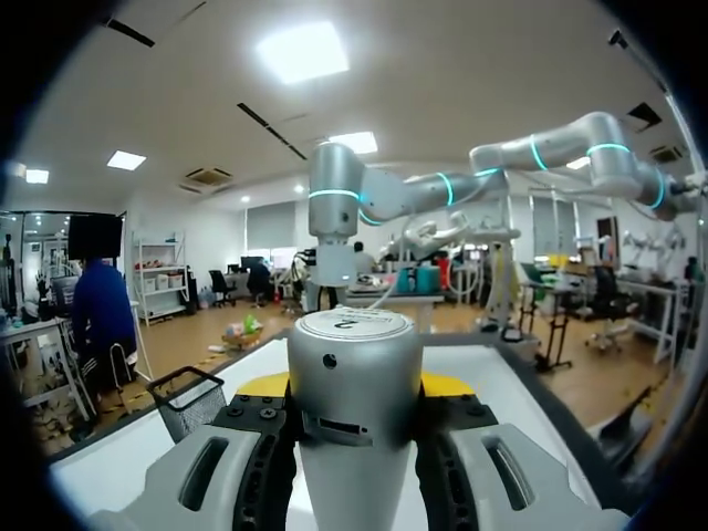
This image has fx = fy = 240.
Query: Camera-to-probe @ <354, 420> range? (in m)
Result: 0.07 metres
Query: Tell me which of pixel <545, 217> and pixel <375, 363> sits nearer to the lens.
Result: pixel <375, 363>
Query: camera to pixel <241, 257> distance pls
(in m)
Result: 5.34 metres
Query: Depth reading at pixel <378, 126>? (in m)
Result: 2.53 metres
Query: Tell me the depth offset from pixel <547, 284> to pixel <218, 254>. (in m)
Result: 3.29 metres
Query: Report the depth value at pixel <475, 96>. (in m)
Result: 1.67 metres
